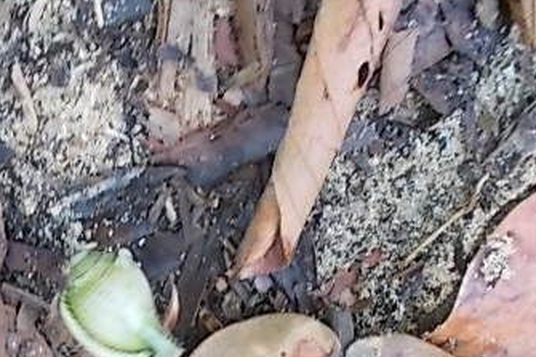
The range from the camera to the small stick at (445,224) is 50.9 centimetres.
The range from the camera to point (368,8) is 48.1 centimetres.
The range from the camera to point (10,85) is 50.4 centimetres.
The range from the camera to point (208,26) is 49.8 centimetres.
